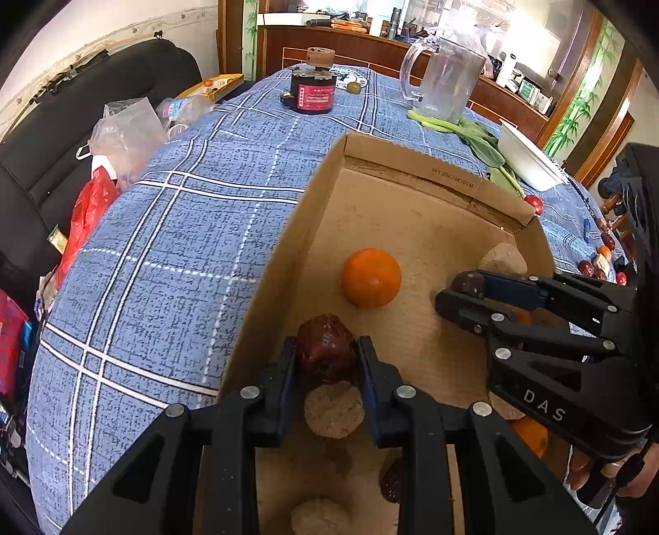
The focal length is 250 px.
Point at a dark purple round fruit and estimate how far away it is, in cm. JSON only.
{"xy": [325, 353], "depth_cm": 9.9}
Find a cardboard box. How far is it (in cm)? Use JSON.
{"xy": [396, 199], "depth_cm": 20.3}
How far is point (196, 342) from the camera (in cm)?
12.6
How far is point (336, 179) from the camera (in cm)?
20.4
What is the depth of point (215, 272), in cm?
14.9
